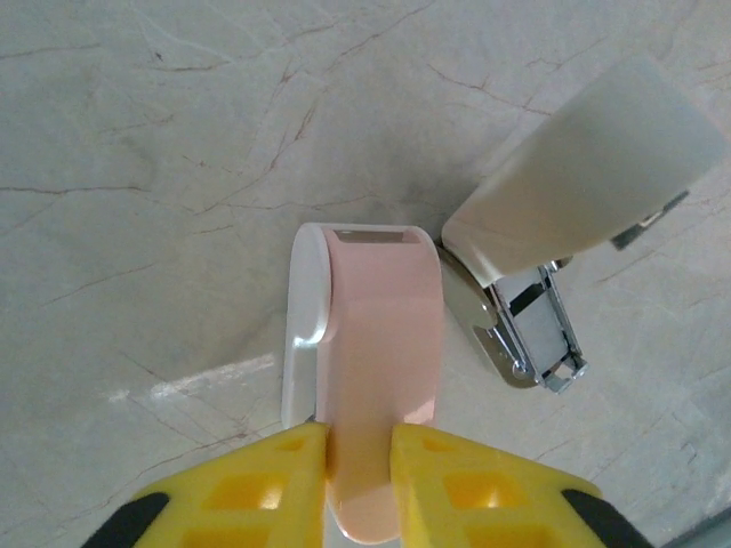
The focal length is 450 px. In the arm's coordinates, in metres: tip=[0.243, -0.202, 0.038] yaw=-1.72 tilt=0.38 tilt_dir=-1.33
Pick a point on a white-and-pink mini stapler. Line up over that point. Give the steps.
White-and-pink mini stapler: pixel (383, 344)
Where the gripper would land: (362, 445)
Gap right in the image ≈ 0.004 m
Gap up in the image ≈ 0.023 m
Image right, in the arm's axes = (cos(yaw), sin(yaw)) = (cos(-1.72), sin(-1.72)) = (-0.149, -0.989)
Image up, in the arm's axes = (-sin(yaw), cos(yaw)) = (0.989, -0.149)
Move = gap right · image right + gap up · image up = 0.004 · (-0.149, -0.989) + 0.023 · (0.989, -0.149) = (0.022, -0.007) m
New position = tip + move = (0.243, -0.202) + (0.022, -0.007) = (0.265, -0.209) m
Length of the move = √(0.022² + (-0.007)²) = 0.023 m
Lined up to begin with (within 0.02 m)? 0.023 ≥ 0.02, so no
